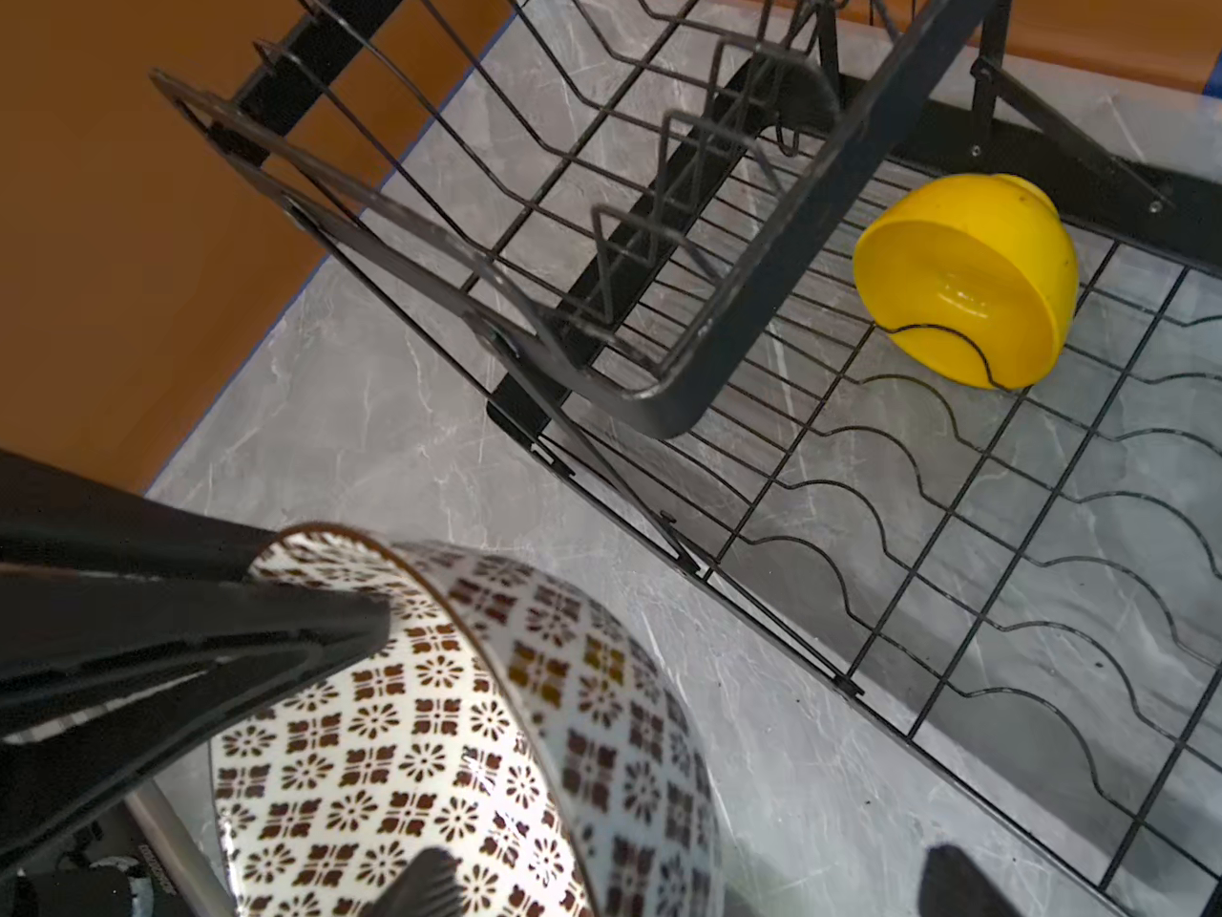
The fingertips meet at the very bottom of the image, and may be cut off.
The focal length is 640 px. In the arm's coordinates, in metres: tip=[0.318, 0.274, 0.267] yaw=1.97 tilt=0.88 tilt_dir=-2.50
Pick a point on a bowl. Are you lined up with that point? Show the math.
Bowl: at (541, 728)
Where the gripper would land if it went straight down: (692, 880)
Gap right in the picture ≈ -0.009 m
Gap up in the picture ≈ 0.018 m
Picture right, in the arm's axes = (cos(yaw), sin(yaw)) = (cos(1.97), sin(1.97)) = (-0.389, 0.921)
Picture up, in the arm's axes = (-sin(yaw), cos(yaw)) = (-0.921, -0.389)
Move = gap right × picture right + gap up × picture up = -0.009 × (-0.389, 0.921) + 0.018 × (-0.921, -0.389) = (-0.013, -0.015) m
Goal = tip + move = (0.318, 0.274) + (-0.013, -0.015) = (0.305, 0.259) m
Length of the move = √((-0.013)² + (-0.015)²) = 0.01985 m
Lined up (within 0.02 m)? 0.01985 < 0.02, so yes
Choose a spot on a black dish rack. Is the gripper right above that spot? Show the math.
Black dish rack: at (1120, 576)
Where the gripper would land if it went straight down: (692, 880)
Gap right in the picture ≈ 0.145 m
Gap up in the picture ≈ 0.099 m
Picture right, in the arm's axes = (cos(yaw), sin(yaw)) = (cos(1.97), sin(1.97)) = (-0.389, 0.921)
Picture up, in the arm's axes = (-sin(yaw), cos(yaw)) = (-0.921, -0.389)
Move = gap right × picture right + gap up × picture up = 0.145 × (-0.389, 0.921) + 0.099 × (-0.921, -0.389) = (-0.148, 0.095) m
Goal = tip + move = (0.318, 0.274) + (-0.148, 0.095) = (0.170, 0.369) m
Length of the move = √((-0.148)² + 0.095²) = 0.176 m
Lined up (within 0.02 m)? 0.176 ≥ 0.02, so no
